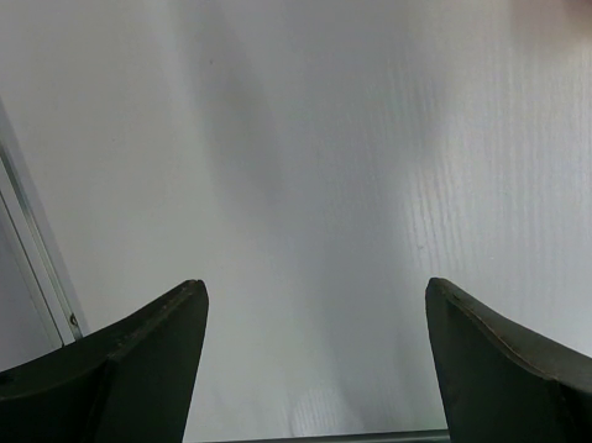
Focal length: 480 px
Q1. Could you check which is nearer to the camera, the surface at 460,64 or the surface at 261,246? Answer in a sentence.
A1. Between the surface at 261,246 and the surface at 460,64, the nearer to the camera turns out to be the surface at 460,64.

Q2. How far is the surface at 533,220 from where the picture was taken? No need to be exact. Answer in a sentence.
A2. The distance from the camera to the surface at 533,220 is 11 inches.

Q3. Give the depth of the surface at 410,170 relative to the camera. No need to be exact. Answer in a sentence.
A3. The camera sees the surface at 410,170 at a depth of 11 inches.

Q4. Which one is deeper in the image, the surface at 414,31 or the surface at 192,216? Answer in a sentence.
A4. Out of the surface at 192,216 and the surface at 414,31, the one further from the camera is the surface at 192,216.

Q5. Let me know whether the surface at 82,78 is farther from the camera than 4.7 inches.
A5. Yep.

